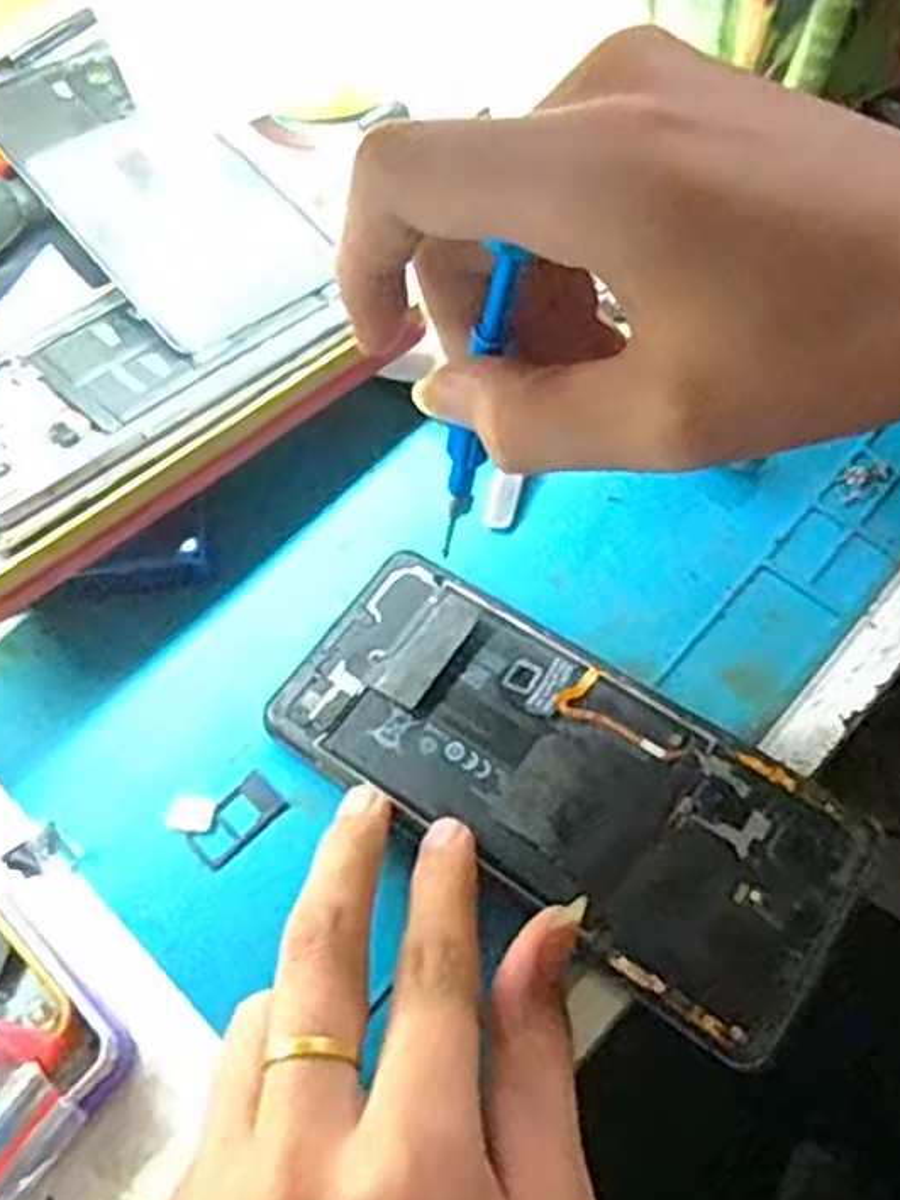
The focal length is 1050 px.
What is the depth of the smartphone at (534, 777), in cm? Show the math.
Edges: (343, 614), (826, 964)
Actual size across the line of sight ~ 16.5 cm
Size in the image = sqrt((826 - 343)**2 + (964 - 614)**2) = 596 px
Depth = focal length * actual size / size in the image = 1050 * 16.5 / 596 = 29.1 cm
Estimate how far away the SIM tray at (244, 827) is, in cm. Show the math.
Edges: (197, 857), (273, 787)
Actual size across the line of sight ~ 2.9 cm
Size in the image = sqrt((273 - 197)**2 + (857 - 787)**2) = 103 px
Depth = focal length * actual size / size in the image = 1050 * 2.9 / 103 = 29.6 cm
